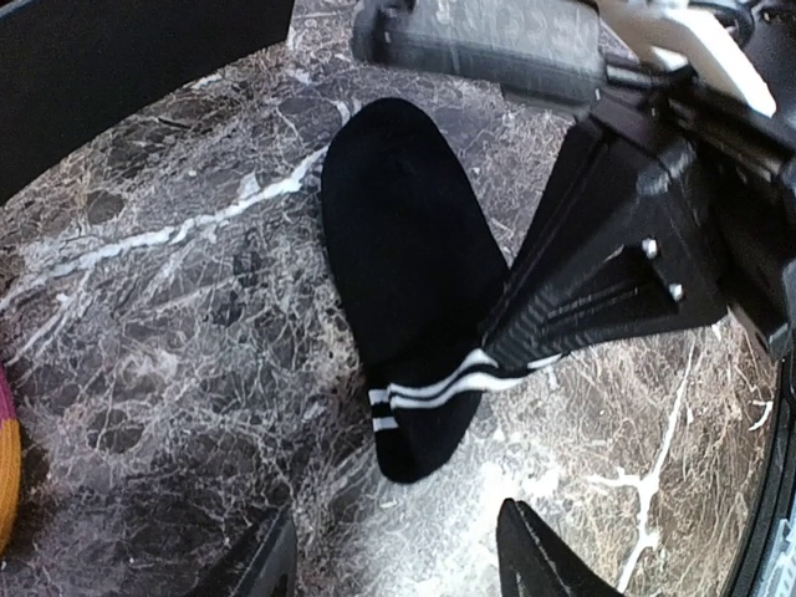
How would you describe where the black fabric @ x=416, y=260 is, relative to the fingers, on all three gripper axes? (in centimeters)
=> 0.8cm to the right, 3.5cm up and 9.1cm forward in the hand's frame.
